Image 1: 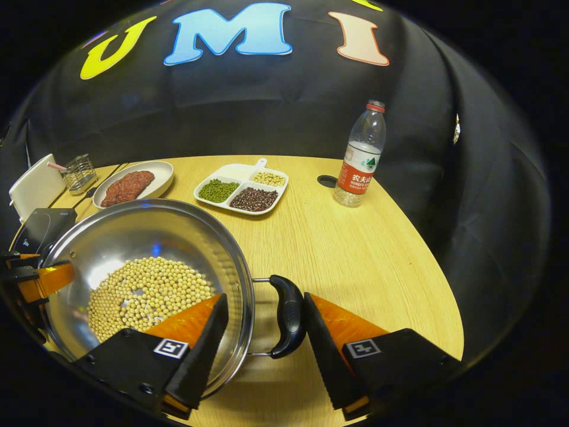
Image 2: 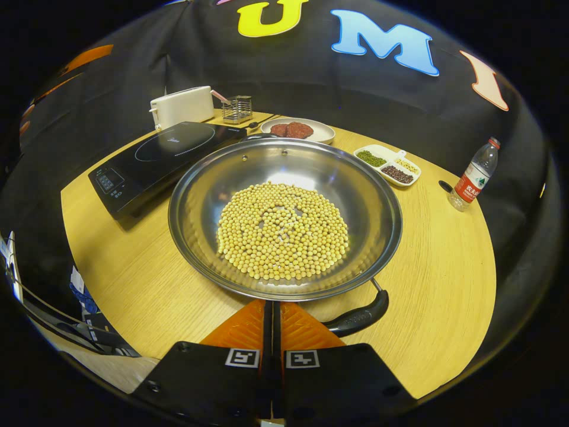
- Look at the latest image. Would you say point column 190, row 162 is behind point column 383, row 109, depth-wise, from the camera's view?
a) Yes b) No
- b
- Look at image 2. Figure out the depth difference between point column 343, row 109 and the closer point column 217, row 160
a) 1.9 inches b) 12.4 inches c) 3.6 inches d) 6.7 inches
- b
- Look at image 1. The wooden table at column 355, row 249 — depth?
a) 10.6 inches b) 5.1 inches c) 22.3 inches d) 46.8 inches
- a
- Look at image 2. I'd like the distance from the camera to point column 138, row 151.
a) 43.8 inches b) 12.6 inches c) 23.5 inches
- b
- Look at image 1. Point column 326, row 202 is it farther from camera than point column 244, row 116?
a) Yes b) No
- b
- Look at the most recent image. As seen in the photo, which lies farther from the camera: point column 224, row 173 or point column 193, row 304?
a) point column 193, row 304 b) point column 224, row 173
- b
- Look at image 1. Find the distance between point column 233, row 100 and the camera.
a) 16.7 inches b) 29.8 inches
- a
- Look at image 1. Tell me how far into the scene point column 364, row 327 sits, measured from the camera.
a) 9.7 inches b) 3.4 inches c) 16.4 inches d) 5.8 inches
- b
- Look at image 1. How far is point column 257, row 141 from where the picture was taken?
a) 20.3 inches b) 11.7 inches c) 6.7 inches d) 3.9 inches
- a
